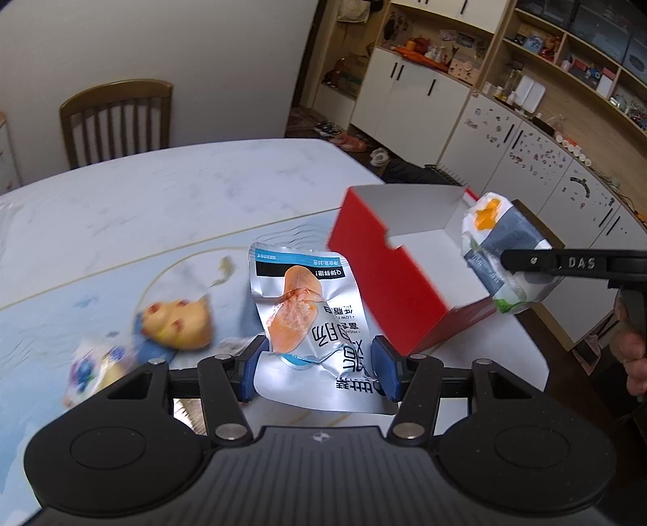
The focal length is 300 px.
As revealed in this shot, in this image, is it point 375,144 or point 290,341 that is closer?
point 290,341

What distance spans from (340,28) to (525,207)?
2.42 metres

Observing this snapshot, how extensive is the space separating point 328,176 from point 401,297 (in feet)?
1.23

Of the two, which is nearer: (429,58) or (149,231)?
(149,231)

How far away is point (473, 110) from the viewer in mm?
1680

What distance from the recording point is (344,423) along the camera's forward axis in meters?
0.28

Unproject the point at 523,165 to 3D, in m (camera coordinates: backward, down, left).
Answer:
(-1.510, -0.635, -1.283)

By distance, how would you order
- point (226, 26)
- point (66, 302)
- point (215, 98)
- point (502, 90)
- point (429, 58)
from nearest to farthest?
point (66, 302) < point (226, 26) < point (215, 98) < point (502, 90) < point (429, 58)

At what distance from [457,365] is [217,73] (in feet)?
4.00

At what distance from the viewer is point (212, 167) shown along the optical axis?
0.54m

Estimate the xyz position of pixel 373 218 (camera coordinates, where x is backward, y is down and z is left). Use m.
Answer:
(-0.350, -0.056, -0.063)

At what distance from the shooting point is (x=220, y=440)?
55mm

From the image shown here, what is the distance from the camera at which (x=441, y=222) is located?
0.53m

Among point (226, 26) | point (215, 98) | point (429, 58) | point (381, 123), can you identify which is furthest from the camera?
point (381, 123)

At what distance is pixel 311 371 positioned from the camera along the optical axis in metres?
0.13

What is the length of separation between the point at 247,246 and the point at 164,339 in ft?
0.64

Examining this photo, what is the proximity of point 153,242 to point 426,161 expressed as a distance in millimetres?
2229

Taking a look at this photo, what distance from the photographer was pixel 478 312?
0.34m

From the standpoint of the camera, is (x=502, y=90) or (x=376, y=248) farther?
(x=502, y=90)

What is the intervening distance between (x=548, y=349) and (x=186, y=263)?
78.76 inches

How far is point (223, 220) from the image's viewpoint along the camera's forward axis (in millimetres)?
442

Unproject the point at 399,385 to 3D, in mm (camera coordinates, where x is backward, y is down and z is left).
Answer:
(-94, 41, -27)

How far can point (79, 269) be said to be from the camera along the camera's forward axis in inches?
11.83
